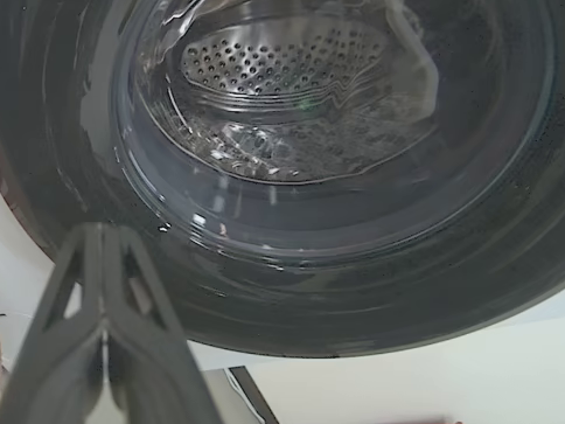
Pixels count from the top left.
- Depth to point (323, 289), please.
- About 547 millimetres
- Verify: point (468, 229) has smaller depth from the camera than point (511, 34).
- No
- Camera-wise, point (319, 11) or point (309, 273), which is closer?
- Point (319, 11)
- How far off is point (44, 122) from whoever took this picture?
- About 386 millimetres
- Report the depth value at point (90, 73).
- About 383 millimetres
